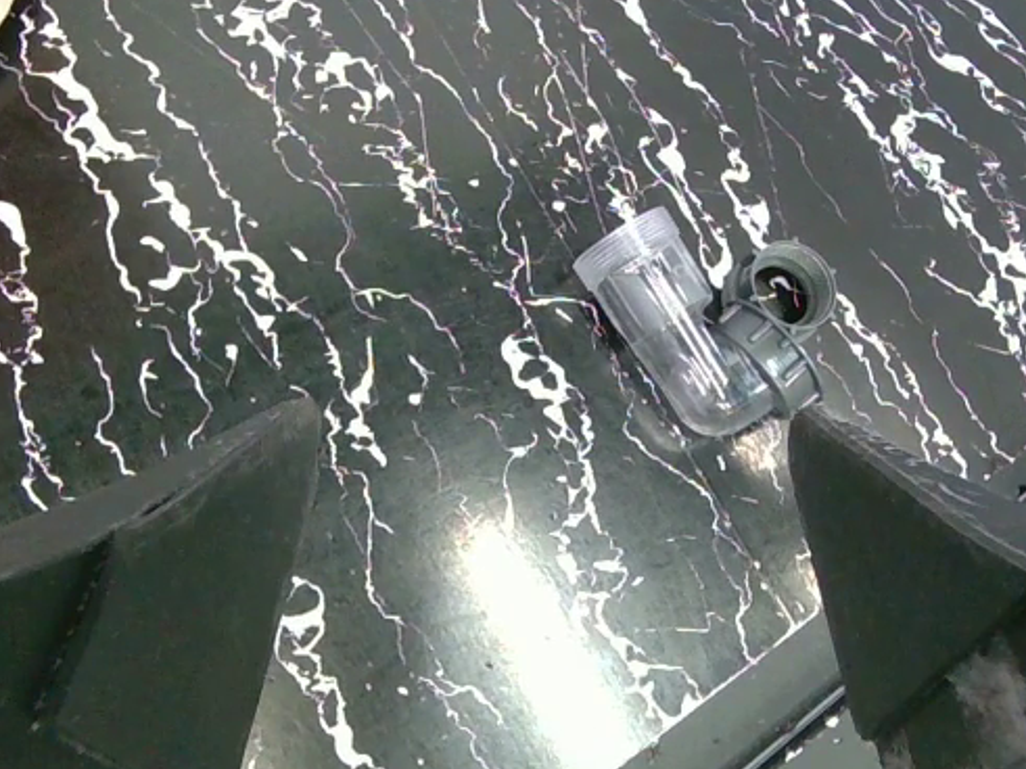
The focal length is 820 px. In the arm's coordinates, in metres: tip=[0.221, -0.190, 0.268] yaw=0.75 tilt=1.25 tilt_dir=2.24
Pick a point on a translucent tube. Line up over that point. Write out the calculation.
Translucent tube: pixel (640, 272)
Spot straight below the gripper: (424, 543)
Error right in the image ≈ 0.092 m
Error up in the image ≈ 0.129 m
Image right, in the arm's axes = (cos(yaw), sin(yaw)) = (cos(0.75), sin(0.75)) = (0.732, 0.682)
Image up, in the arm's axes = (-sin(yaw), cos(yaw)) = (-0.682, 0.732)
Move = error right × image right + error up × image up = 0.092 × (0.732, 0.682) + 0.129 × (-0.682, 0.732) = (-0.021, 0.157) m
New position = tip + move = (0.221, -0.190) + (-0.021, 0.157) = (0.200, -0.033) m
Distance to move = √((-0.021)² + 0.157²) = 0.158 m
Lined up to begin with (within 0.02 m)? 0.158 ≥ 0.02, so no
